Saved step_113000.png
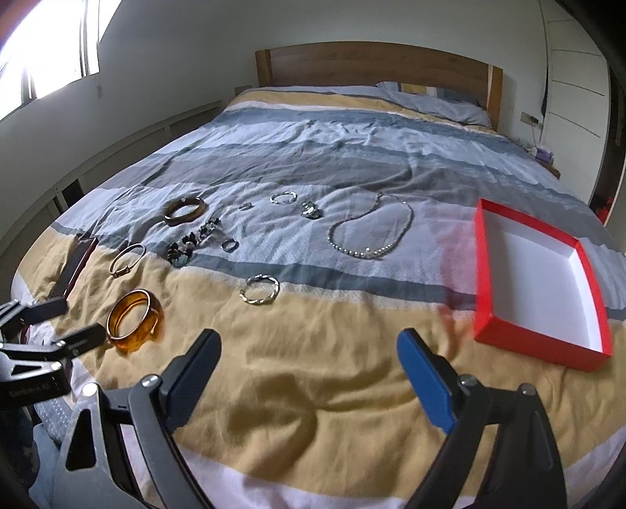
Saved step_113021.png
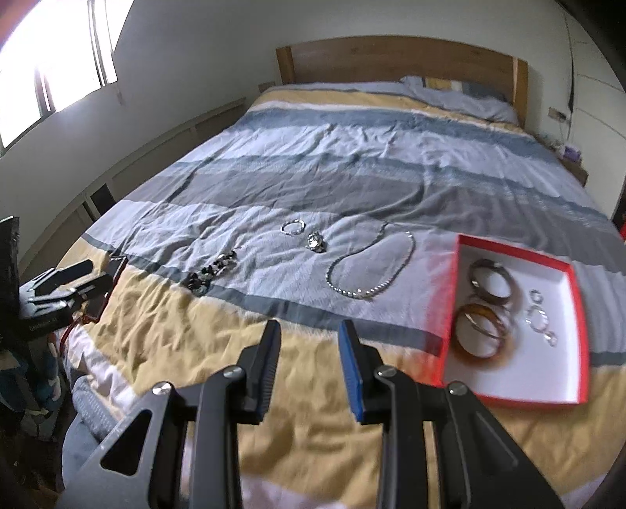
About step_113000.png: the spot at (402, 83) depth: 119.9 cm
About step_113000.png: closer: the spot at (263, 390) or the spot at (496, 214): the spot at (263, 390)
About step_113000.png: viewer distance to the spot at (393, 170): 42.5 cm
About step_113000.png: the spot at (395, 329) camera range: 18.4 cm
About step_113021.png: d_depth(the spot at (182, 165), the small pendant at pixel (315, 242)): 40.2 cm
